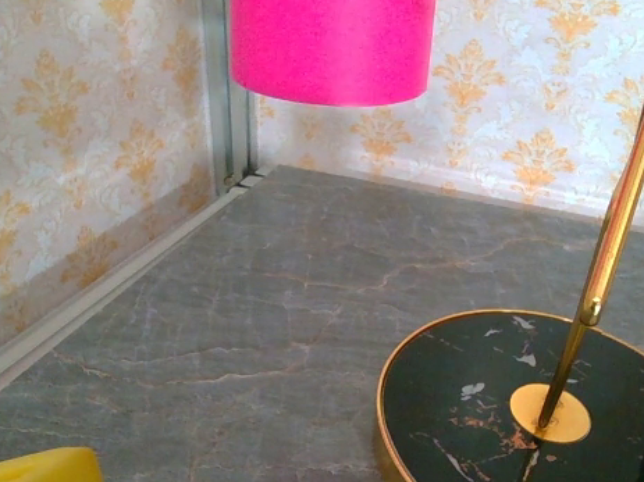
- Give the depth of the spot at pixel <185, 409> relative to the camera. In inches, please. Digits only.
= 10.1
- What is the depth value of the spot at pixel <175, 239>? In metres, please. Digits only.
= 0.436
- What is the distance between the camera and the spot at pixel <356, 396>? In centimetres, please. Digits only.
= 26.6
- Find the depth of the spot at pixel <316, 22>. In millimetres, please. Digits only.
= 193
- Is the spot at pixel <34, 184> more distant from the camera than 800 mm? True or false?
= false
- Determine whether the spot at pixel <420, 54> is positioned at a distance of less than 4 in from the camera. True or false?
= false
